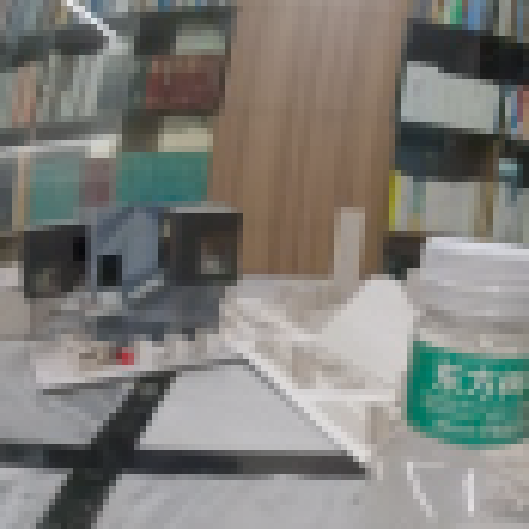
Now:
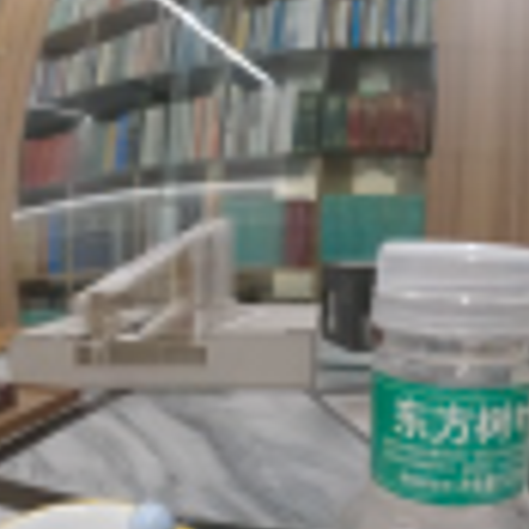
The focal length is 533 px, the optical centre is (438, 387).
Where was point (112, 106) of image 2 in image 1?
out of view
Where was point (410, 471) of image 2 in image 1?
moved
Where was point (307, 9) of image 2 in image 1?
out of view
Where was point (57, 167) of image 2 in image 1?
out of view
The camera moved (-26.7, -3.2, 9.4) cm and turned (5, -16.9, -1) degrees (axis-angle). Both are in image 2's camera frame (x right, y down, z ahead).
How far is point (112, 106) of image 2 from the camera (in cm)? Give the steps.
Match in image 1: out of view, so can't triangulate
Depth by eye: about 195.1 cm
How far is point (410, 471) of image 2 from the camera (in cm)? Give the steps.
Match in image 1: it moved, so can't triangulate
Depth by eye: about 12.1 cm
